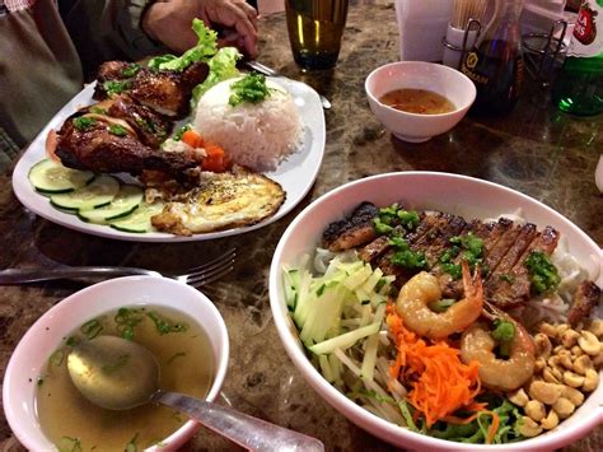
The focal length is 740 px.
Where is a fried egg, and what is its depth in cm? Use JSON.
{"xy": [220, 204], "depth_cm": 58.6}
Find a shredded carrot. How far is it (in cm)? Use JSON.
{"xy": [433, 373], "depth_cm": 42.4}
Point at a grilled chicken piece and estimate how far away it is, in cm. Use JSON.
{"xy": [116, 149], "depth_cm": 60.7}
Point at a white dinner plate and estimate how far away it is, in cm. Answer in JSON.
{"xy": [285, 172], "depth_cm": 62.7}
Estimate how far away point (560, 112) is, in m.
0.70
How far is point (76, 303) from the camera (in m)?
0.46
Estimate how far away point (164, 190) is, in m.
0.61
